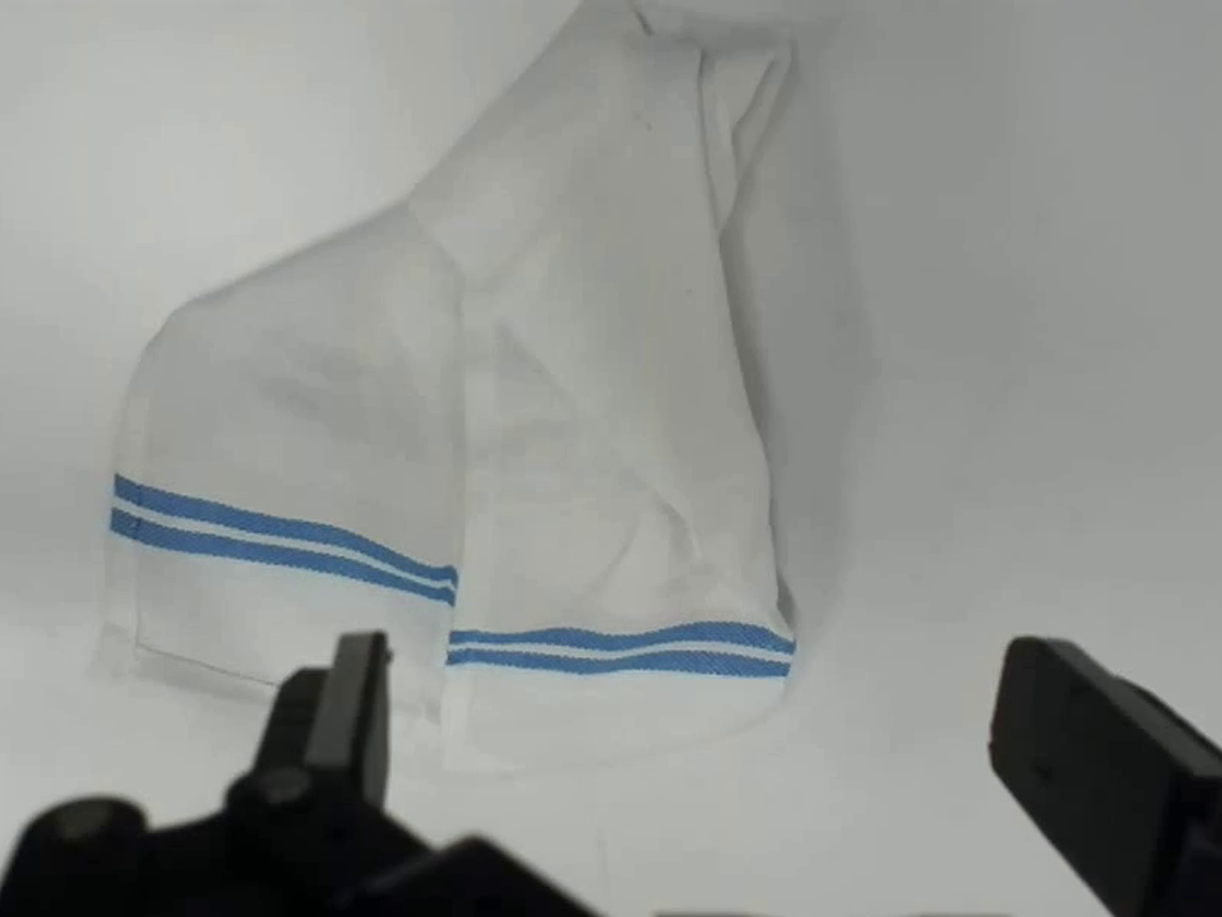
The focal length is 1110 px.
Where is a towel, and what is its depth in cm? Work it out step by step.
Location: (447, 460)
Edges: (129, 388), (742, 383)
Size in the image = √((742 − 129)² + (388 − 383)²) = 613 px
Real size ≈ 23.2 cm
Distance = focal length × real size ÷ size in the image = 1110 × 23.2 ÷ 613 = 42.0 cm
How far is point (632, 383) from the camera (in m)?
0.412
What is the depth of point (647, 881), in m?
0.473
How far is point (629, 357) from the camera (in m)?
0.410
